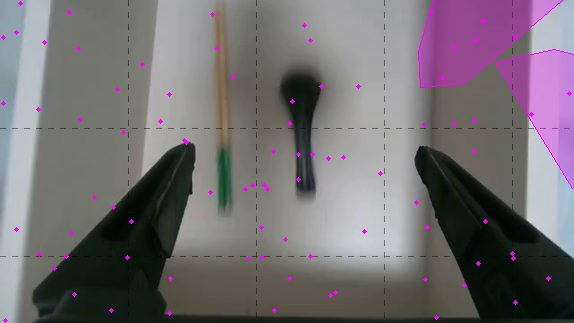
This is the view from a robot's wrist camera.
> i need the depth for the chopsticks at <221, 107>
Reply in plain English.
The estimated depth of the chopsticks at <221, 107> from the camera is 299 millimeters.
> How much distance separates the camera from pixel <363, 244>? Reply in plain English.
The z-distance from the camera to pixel <363, 244> is 289 millimeters.
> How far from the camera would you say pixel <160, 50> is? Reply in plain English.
In camera coordinates, pixel <160, 50> has a depth of 305 millimeters.
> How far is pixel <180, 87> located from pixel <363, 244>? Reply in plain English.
Going straight from pixel <180, 87> to pixel <363, 244> covers 244 millimeters.
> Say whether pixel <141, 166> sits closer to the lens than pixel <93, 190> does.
Nope
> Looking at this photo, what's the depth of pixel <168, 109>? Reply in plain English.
The camera sees pixel <168, 109> at a depth of 305 millimeters.
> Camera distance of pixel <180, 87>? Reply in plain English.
The distance between the lens and pixel <180, 87> is 304 millimeters.
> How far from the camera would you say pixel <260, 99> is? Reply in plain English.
Measured from the camera, pixel <260, 99> is 299 millimeters away.
